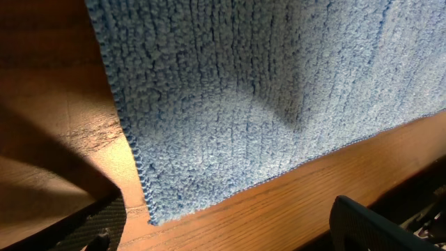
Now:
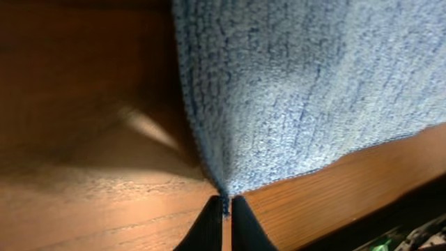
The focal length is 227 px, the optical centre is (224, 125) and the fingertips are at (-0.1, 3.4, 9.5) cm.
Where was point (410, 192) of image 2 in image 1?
[388, 192]
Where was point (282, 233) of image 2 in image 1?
[265, 242]
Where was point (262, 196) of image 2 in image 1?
[238, 209]
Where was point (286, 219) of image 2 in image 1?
[266, 228]
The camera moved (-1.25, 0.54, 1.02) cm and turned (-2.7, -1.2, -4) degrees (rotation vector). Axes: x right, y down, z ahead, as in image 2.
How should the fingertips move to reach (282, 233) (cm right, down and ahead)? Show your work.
Match in image 1: (265, 242)
Lens distortion: small
Corrected for the turn = (265, 242) rotated by (2.7, 1.2, 4) degrees = (261, 232)
Shift in x = 261 - 282 = -21 px
Pixels from centre = 261 - 224 = 37 px
Depth = (focal length · move right - pixels from centre · move ahead) / shift = (227 · (-1.25) - 37 · 1.02) / (-21) = (-283.75 - 37.74) / (-21) = -321.49 / (-21) = 15.3 cm
Right of the camera = (x - centre x) · depth / focal length = (282 - 224) · 15.3 / 227 = 3.9 cm
Down from the camera = (y - centre y) · depth / focal length = (233 - 125) · 15.3 / 227 = 7.3 cm
From the fingertips = (right, down, depth) - fingertips = (3.9, 7.3, 15.3) - (-0.1, 3.4, 9.5) = (4.0, 3.9, 5.8) cm
Between the fingers? no
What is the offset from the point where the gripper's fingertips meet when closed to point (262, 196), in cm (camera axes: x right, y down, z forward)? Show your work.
Match in image 1: (238, 209)
Lens distortion: small
Corrected for the turn = (238, 209) rotated by (2.7, 1.2, 4) degrees = (237, 198)
Shift in x = 237 - 262 = -25 px
Pixels from centre = 237 - 224 = 13 px
Depth = (focal length · move right - pixels from centre · move ahead) / shift = (227 · (-1.25) - 13 · 1.02) / (-25) = (-283.75 - 13.26) / (-25) = -297.01 / (-25) = 11.9 cm
Right of the camera = (x - centre x) · depth / focal length = (262 - 224) · 11.9 / 227 = 2.0 cm
Down from the camera = (y - centre y) · depth / focal length = (196 - 125) · 11.9 / 227 = 3.7 cm
From the fingertips = (right, down, depth) - fingertips = (2.0, 3.7, 11.9) - (-0.1, 3.4, 9.5) = (2.1, 0.3, 2.4) cm
Between the fingers? no
